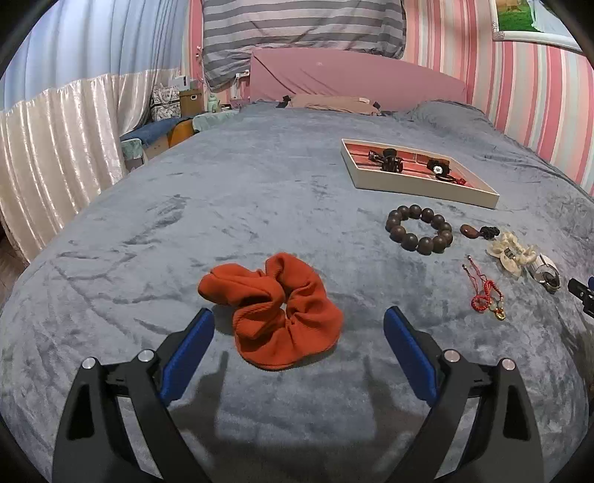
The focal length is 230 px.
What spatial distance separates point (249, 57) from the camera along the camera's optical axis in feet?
4.77

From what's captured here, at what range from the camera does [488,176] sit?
53.9 cm

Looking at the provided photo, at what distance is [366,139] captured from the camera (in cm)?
68.0

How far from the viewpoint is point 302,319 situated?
0.14 m

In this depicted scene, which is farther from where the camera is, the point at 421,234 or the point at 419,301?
the point at 421,234

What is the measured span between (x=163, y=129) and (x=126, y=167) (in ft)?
1.37

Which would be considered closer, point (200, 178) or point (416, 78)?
point (200, 178)

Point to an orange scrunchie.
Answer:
(275,312)

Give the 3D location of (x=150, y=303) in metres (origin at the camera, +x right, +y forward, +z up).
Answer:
(-0.130, 0.168, -0.053)

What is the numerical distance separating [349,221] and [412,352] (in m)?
0.21

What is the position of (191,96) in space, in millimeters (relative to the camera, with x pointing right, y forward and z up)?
(-967, 1598, 1334)

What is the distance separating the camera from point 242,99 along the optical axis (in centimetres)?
170.4

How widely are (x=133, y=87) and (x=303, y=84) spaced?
141.5 centimetres

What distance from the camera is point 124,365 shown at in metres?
0.06

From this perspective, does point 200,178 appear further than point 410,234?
Yes

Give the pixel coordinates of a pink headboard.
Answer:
[353, 80]

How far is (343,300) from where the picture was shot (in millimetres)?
185

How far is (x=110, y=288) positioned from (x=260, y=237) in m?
0.18

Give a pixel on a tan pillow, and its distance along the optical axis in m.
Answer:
(334, 102), 1.478 m

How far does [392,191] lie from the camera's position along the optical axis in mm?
360
